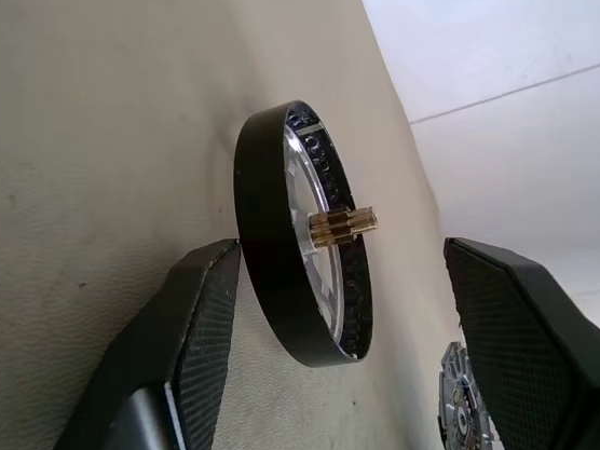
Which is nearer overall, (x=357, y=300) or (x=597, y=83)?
(x=357, y=300)

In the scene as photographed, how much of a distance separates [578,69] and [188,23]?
2.163ft

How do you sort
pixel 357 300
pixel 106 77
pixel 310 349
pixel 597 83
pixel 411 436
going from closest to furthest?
pixel 106 77 → pixel 310 349 → pixel 357 300 → pixel 411 436 → pixel 597 83

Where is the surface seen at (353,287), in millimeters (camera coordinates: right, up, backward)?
(24, -28, -190)

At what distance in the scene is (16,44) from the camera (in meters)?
0.074

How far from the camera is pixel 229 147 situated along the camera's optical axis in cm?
13.7

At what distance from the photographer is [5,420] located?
0.198 ft

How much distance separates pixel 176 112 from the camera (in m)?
0.114

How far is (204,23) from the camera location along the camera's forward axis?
0.453 feet

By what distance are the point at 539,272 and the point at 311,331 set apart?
63 millimetres

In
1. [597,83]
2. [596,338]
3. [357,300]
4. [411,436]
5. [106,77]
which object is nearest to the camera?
[596,338]

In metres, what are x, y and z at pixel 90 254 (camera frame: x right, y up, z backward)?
(-0.039, -0.005, -0.079)

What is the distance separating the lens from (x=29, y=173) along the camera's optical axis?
0.235ft

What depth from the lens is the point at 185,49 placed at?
0.406ft

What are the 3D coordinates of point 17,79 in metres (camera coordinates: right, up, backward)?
(-0.050, 0.026, -0.073)

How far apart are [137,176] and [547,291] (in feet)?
0.276

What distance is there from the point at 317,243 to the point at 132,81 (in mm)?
91

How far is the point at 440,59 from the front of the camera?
0.616 metres

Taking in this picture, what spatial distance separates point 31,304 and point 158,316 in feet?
0.065

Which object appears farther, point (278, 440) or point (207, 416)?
point (278, 440)

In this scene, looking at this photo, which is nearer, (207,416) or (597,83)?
(207,416)

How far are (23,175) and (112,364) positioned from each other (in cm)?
3.6

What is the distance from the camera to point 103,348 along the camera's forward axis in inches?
2.98
